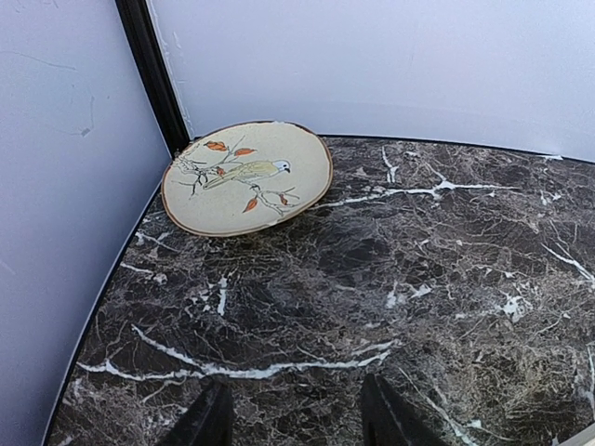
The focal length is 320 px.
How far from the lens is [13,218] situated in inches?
8.64

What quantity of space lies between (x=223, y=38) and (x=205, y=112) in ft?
0.407

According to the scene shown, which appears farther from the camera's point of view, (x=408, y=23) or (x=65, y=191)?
(x=408, y=23)

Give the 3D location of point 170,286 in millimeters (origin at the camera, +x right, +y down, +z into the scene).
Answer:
(-116, 61, 291)

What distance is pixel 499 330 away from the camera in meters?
0.222

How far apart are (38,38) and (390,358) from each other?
0.439 meters

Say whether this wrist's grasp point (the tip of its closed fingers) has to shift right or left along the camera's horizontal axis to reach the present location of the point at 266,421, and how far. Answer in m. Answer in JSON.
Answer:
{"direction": "left", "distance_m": 0.019}

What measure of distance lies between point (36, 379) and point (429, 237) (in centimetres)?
42.9

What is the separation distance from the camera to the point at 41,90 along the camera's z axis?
9.20 inches

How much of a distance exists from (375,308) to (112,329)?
0.243 metres

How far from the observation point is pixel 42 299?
0.827ft

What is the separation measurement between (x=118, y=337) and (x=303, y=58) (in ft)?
1.256

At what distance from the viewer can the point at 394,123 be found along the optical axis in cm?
41.6

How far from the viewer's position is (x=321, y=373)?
224 mm

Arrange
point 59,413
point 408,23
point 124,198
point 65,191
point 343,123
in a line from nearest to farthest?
point 59,413
point 65,191
point 408,23
point 124,198
point 343,123

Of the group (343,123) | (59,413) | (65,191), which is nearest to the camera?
(59,413)

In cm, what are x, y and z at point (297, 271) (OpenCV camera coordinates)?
(0.7, 4.3, 28.8)

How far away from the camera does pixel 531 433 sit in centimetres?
15.9

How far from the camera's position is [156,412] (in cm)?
21.0

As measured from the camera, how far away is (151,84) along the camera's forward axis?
0.406 meters

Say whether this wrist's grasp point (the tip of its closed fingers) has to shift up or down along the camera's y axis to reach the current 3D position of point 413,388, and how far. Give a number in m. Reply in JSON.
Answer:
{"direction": "down", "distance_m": 0.072}

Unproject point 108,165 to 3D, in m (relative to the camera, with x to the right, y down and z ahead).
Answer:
(-0.229, -0.073, 0.353)

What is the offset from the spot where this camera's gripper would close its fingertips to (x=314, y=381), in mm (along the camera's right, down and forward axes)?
(16, 67, 130)

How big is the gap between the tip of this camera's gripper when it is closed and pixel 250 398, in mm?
152

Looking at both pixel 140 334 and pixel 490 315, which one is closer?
pixel 490 315

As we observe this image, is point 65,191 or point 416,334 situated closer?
point 416,334

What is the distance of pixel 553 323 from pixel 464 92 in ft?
0.989
